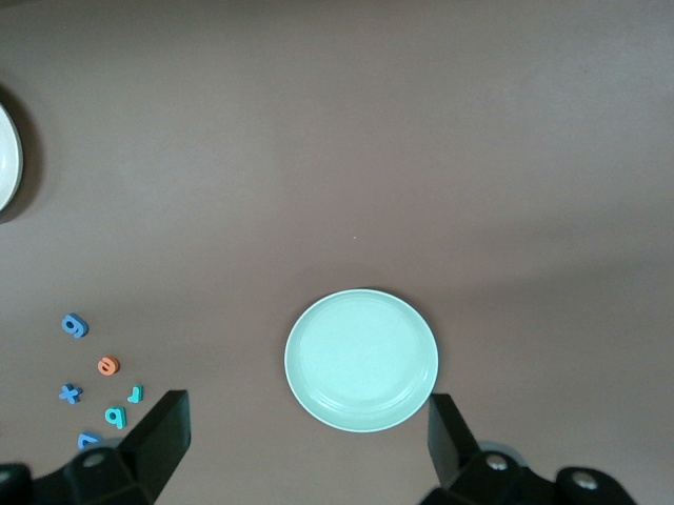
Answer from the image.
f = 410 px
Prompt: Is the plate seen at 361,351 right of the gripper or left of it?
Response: Right, judging by the image.

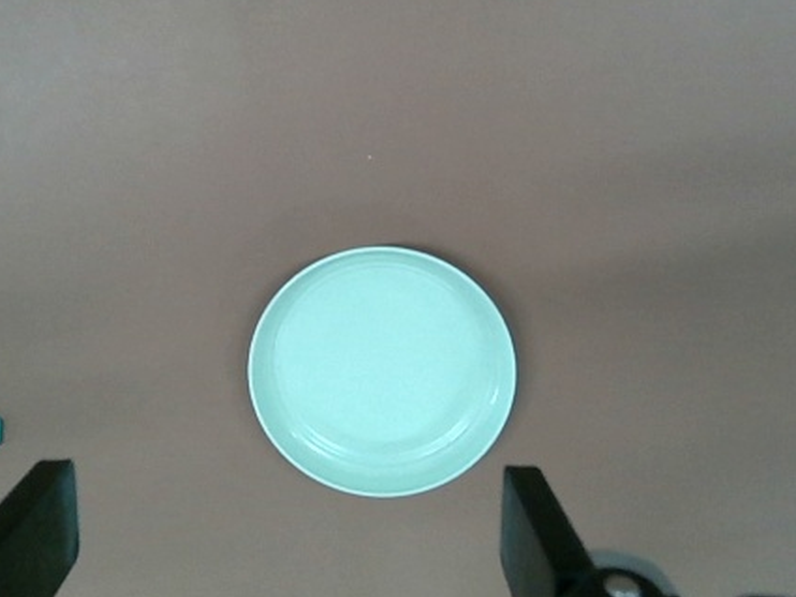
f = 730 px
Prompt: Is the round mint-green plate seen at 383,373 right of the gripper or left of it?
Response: Right, judging by the image.

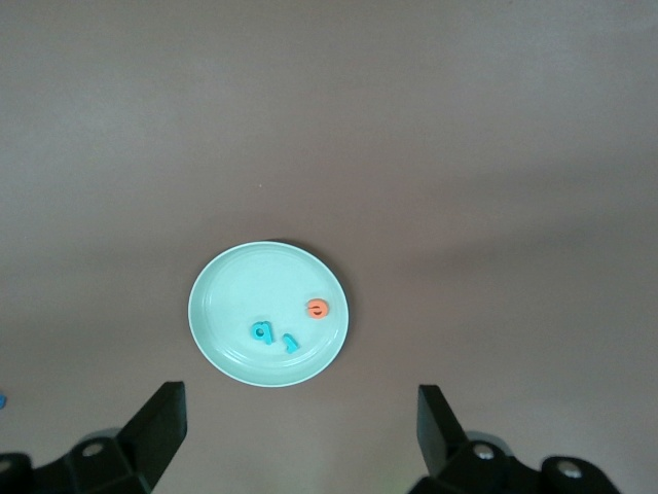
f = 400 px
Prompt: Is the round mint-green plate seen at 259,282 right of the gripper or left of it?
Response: Left, judging by the image.

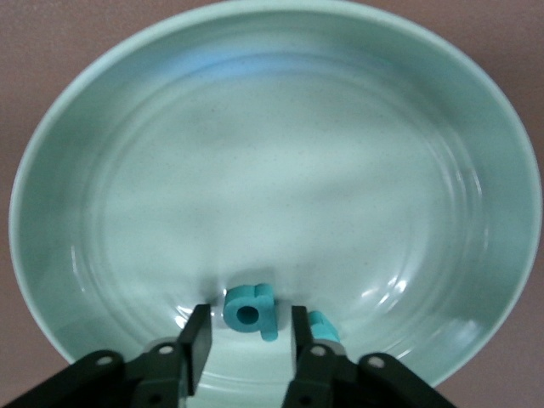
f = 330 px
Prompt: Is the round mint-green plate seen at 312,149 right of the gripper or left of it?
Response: Right, judging by the image.

